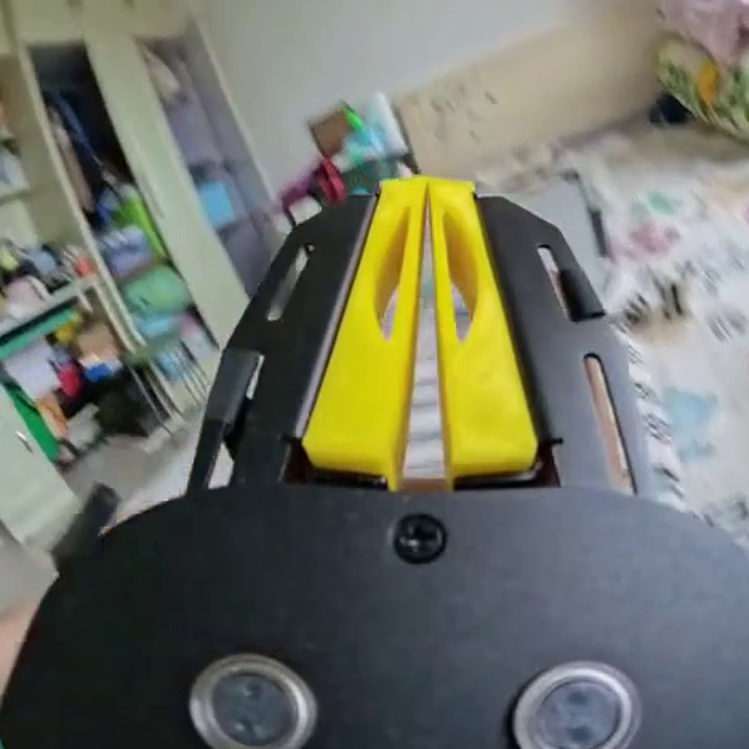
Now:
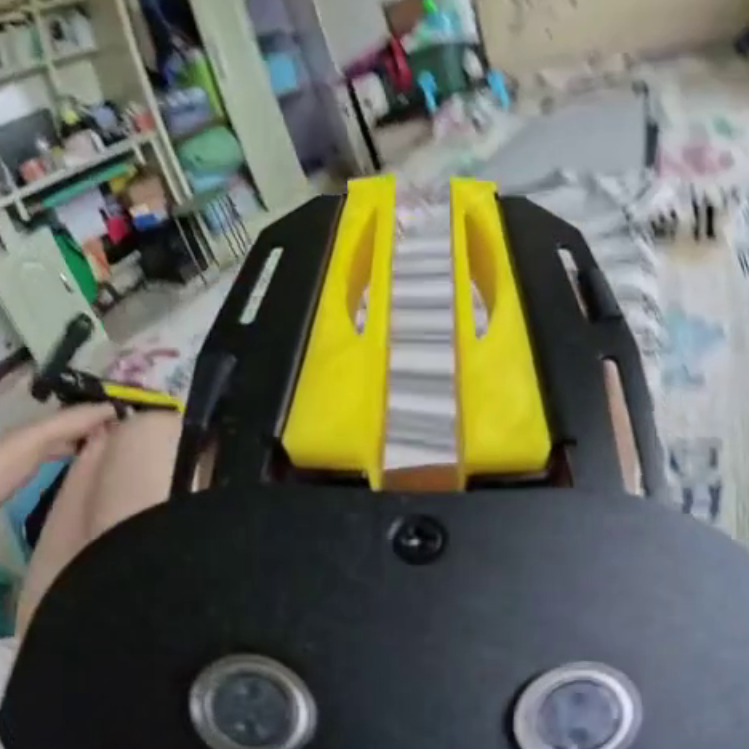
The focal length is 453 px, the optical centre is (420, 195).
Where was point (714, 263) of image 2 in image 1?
[690, 337]
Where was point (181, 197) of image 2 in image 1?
[132, 344]
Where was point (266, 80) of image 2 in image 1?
[202, 213]
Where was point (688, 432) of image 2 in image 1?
[714, 495]
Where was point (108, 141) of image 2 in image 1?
[50, 288]
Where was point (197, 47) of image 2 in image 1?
[130, 183]
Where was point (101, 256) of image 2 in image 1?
[57, 412]
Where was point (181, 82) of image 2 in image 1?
[118, 221]
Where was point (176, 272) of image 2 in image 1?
[137, 424]
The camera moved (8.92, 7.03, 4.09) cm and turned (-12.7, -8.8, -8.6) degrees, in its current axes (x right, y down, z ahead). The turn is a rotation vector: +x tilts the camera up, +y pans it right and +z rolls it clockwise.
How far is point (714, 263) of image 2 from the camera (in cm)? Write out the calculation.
Same point in image 1: (690, 337)
Lens distortion: too large to triangulate
Depth: about 64.5 cm
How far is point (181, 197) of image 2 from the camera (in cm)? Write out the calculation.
Same point in image 1: (132, 344)
Lens distortion: too large to triangulate
Depth: about 306.2 cm
